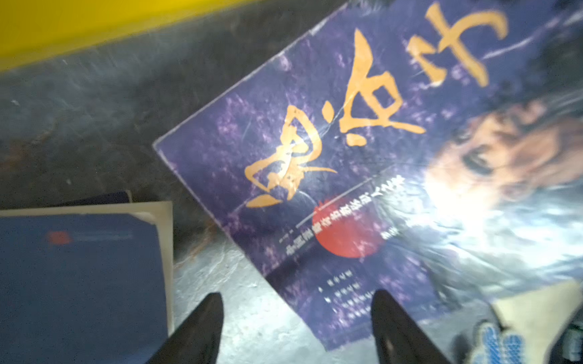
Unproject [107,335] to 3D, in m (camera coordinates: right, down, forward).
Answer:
(-0.084, 0.065, 0.105)

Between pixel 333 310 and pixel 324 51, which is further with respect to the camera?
pixel 333 310

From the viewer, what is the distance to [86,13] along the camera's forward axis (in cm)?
13.6

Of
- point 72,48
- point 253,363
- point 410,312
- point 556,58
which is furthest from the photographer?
point 253,363

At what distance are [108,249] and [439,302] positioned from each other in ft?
0.519

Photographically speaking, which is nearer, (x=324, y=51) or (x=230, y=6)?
(x=324, y=51)

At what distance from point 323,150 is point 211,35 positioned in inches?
5.28

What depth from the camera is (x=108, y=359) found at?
106mm

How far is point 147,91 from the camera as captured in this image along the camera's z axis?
154mm

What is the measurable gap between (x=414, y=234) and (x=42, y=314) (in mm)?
167

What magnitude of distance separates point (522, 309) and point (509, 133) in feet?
0.946

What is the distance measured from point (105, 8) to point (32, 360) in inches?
6.96

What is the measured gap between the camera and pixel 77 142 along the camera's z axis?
14.0 centimetres

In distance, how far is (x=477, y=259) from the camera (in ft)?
0.350

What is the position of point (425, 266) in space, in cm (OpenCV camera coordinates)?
(6.6, 3.9, 11.2)

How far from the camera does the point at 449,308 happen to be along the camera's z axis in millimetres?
115

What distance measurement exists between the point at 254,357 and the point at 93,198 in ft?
0.486

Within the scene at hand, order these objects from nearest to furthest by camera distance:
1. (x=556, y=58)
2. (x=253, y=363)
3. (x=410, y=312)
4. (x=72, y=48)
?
(x=556, y=58)
(x=410, y=312)
(x=72, y=48)
(x=253, y=363)

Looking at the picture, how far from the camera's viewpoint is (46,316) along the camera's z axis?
0.098 meters

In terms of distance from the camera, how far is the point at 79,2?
0.135 meters

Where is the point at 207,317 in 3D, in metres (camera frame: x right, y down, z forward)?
(-0.030, 0.045, 0.083)

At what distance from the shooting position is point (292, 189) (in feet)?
0.364

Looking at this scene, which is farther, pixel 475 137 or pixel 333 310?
pixel 333 310
